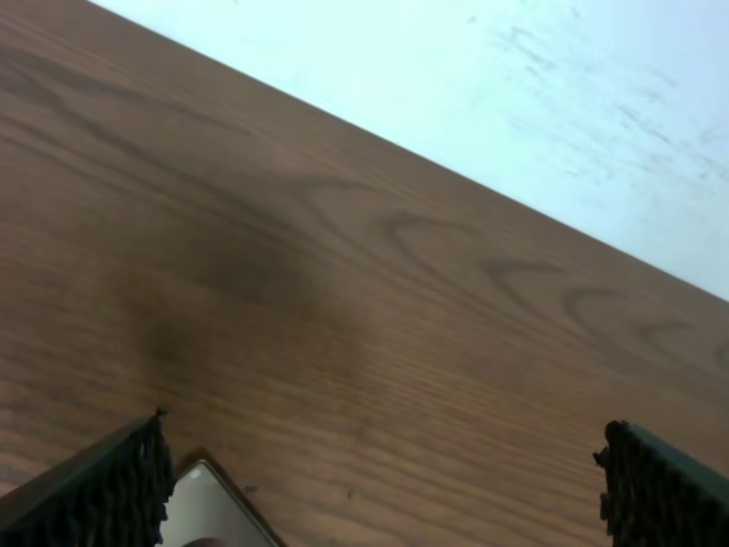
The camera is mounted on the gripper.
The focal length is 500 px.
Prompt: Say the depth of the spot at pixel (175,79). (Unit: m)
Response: 0.416m

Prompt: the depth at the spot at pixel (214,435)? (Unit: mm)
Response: 303mm

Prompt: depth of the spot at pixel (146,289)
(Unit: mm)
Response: 327mm

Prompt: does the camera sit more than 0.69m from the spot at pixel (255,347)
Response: No

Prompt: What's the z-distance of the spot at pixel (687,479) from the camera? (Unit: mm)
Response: 68mm

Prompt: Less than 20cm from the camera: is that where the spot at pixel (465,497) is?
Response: No

